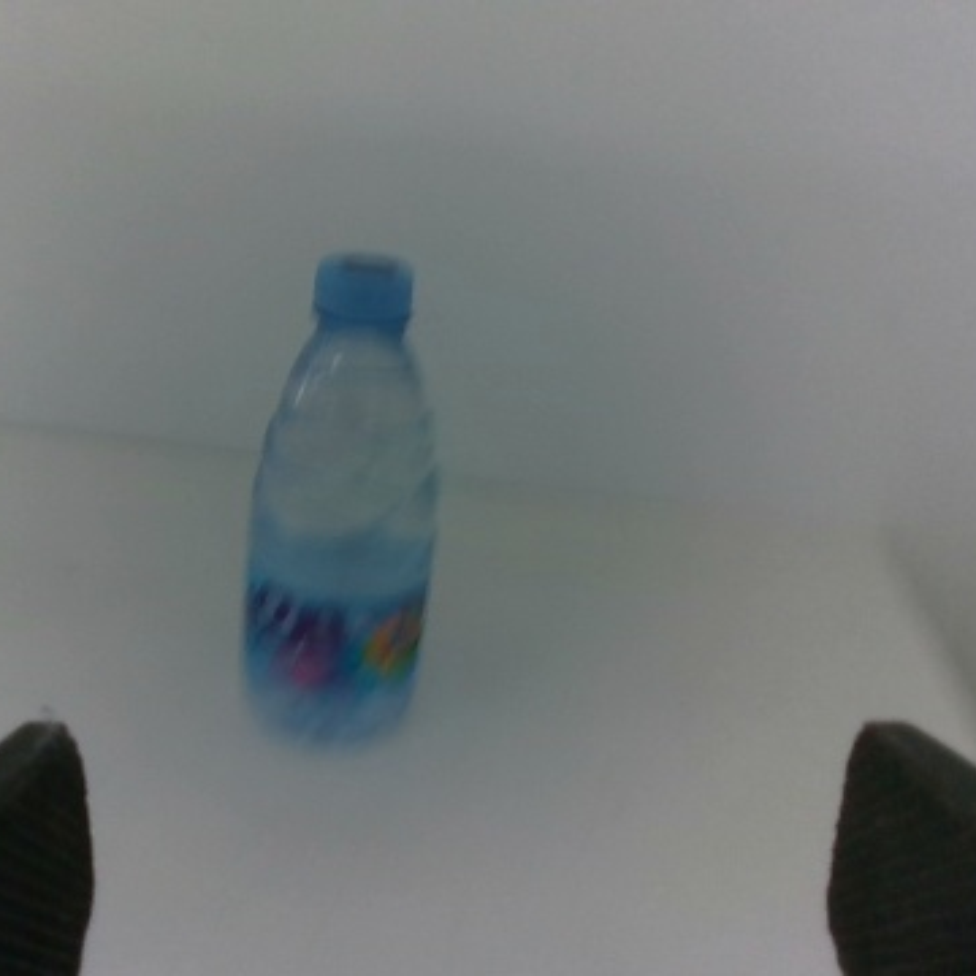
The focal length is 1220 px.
What is the forward (approach-axis) distance from the jaw tips to the bottle? Around 10.7 inches to go.
Is the bottle positioned to the left or right of the gripper in this frame? Left, judging by the image.
What distance lies between the blue cap and the tips of the gripper? Distance is 11.1 inches.
